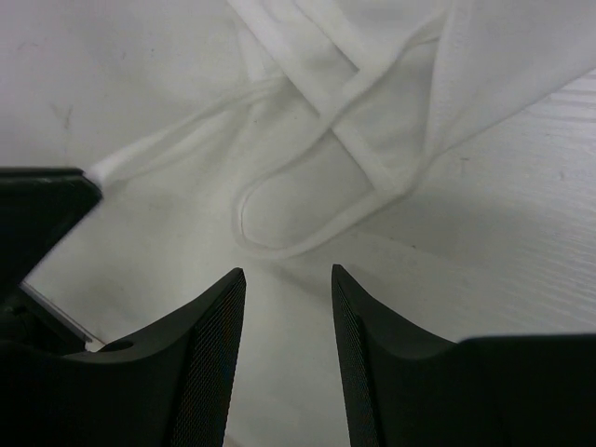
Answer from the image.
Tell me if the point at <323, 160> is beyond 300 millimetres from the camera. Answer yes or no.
No.
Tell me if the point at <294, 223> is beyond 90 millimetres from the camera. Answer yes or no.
Yes.
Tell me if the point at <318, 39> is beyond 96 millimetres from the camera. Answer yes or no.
Yes.
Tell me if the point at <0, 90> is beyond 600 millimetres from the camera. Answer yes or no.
No.
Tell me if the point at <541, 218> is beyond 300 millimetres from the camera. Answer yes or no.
No.
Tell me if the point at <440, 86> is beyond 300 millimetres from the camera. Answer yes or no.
No.
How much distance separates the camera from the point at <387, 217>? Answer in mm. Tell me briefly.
Maybe 156 millimetres.
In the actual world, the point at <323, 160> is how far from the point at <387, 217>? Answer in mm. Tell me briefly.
Best guess: 40 millimetres.
